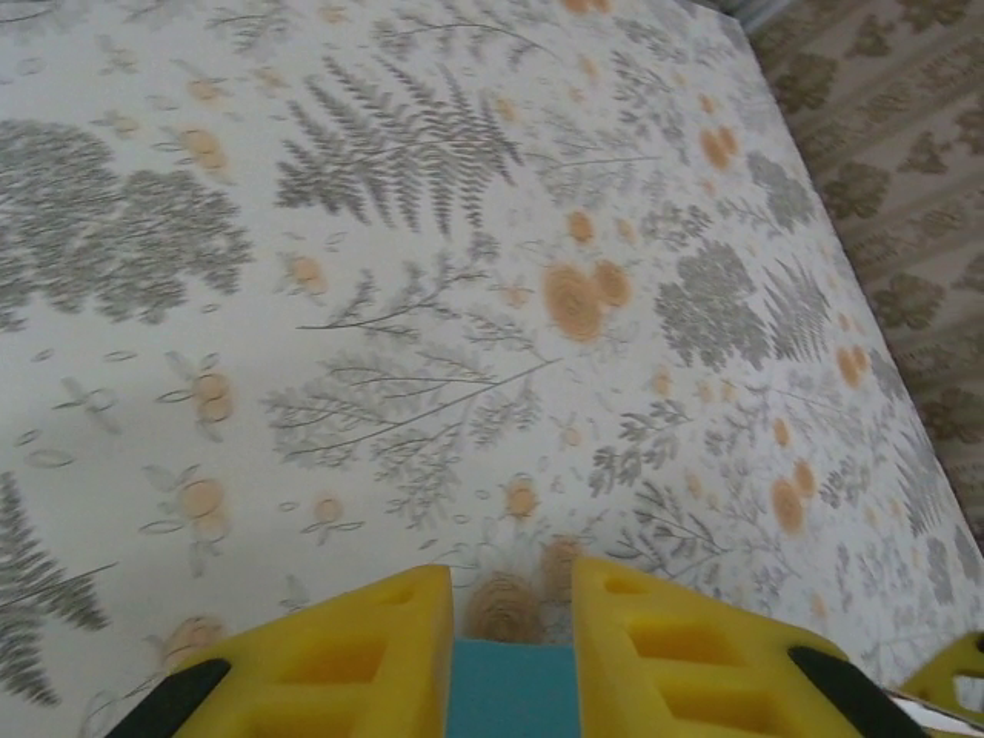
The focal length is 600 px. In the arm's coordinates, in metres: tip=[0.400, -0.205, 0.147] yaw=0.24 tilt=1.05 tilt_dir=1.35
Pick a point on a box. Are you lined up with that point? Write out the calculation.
Box: pixel (512, 692)
Going straight down, the gripper lands at: (254, 622)
Gap right in the picture ~ 0.062 m
Gap up in the picture ~ -0.020 m
Picture right, in the arm's axes = (cos(yaw), sin(yaw)) = (cos(0.24), sin(0.24)) = (0.971, 0.238)
Picture up, in the arm's axes = (-sin(yaw), cos(yaw)) = (-0.238, 0.971)
Move = gap right * picture right + gap up * picture up = 0.062 * (0.971, 0.238) + (-0.020) * (-0.238, 0.971) = (0.065, -0.005) m
Goal = tip + move = (0.400, -0.205) + (0.065, -0.005) = (0.465, -0.210) m
Length of the move = sqrt(0.065**2 + (-0.005)**2) = 0.065 m
Lined up (within 0.02 m)? 0.065 >= 0.02, so no
